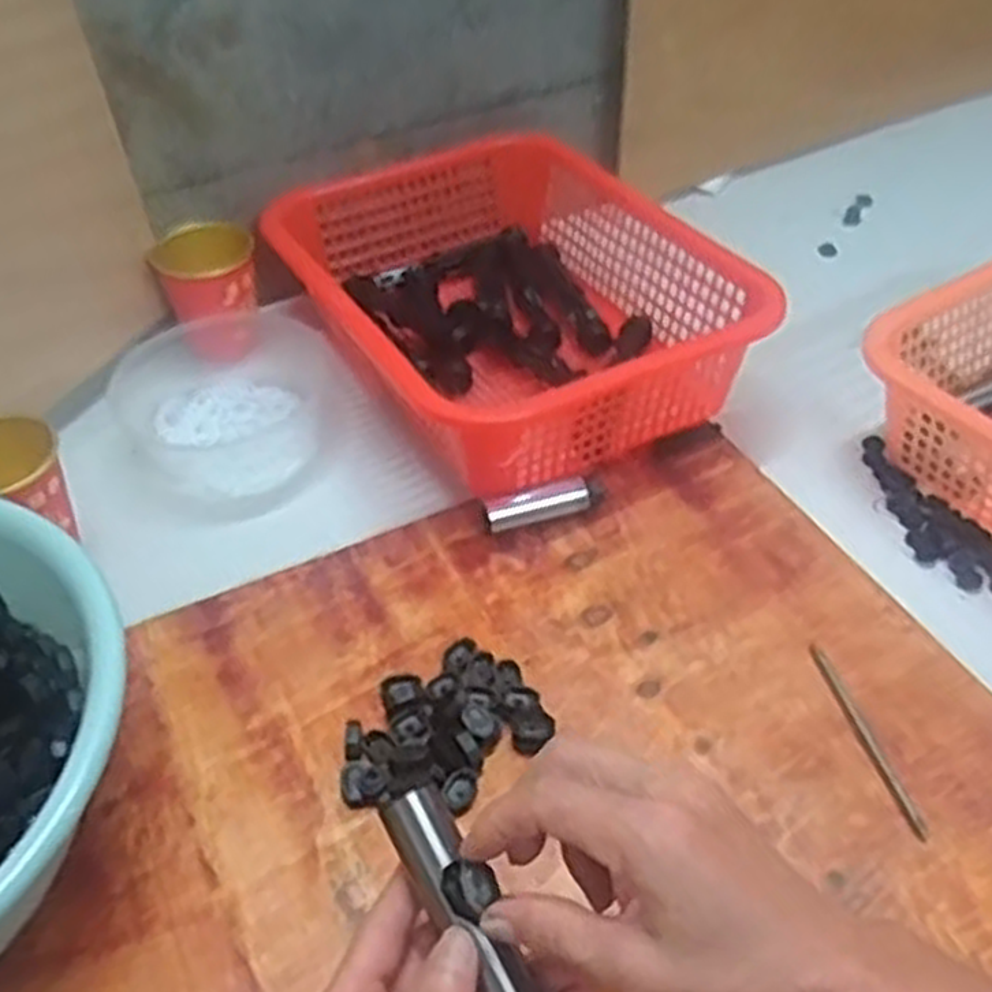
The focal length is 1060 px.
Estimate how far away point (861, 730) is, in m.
0.53
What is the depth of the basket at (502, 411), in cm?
75.1
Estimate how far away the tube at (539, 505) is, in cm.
64.7
